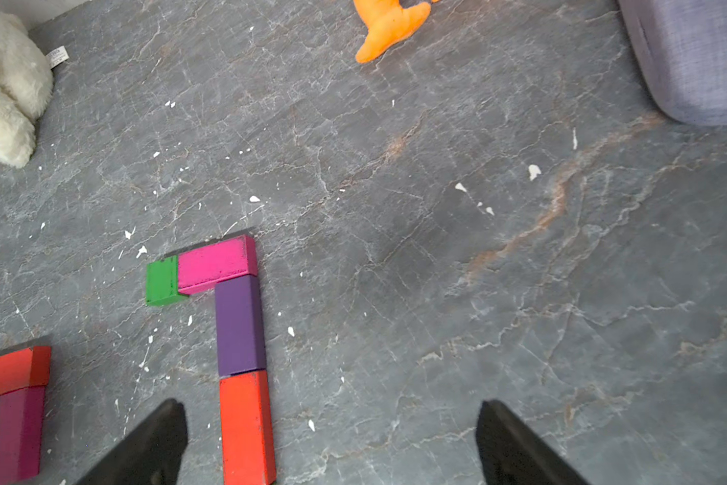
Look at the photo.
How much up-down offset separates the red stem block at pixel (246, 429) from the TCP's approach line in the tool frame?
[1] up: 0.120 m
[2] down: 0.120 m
2
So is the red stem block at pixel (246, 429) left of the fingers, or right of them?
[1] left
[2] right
1
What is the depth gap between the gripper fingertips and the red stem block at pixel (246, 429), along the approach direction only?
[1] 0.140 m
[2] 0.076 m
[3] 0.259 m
2
